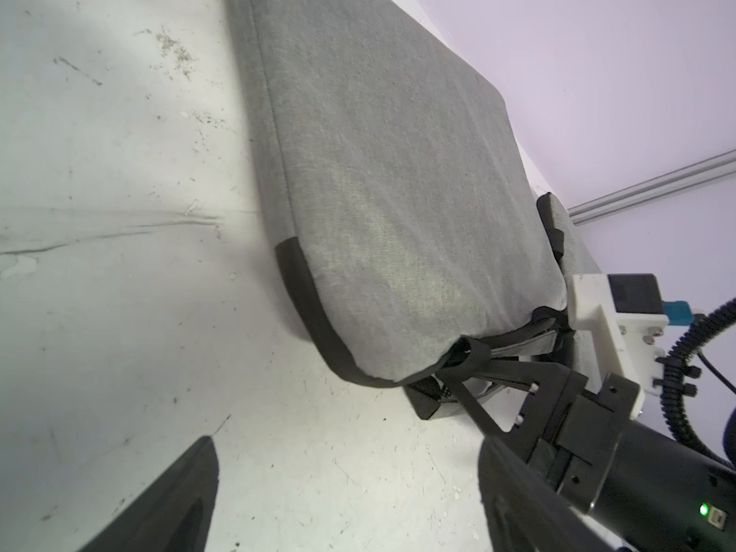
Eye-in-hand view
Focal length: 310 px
the black handle seen at (467, 354) forward distance from tips along the tool axis	0.103 metres
the black handle seen at (467, 354) offset left or right of the jaws	right: 0.075 metres
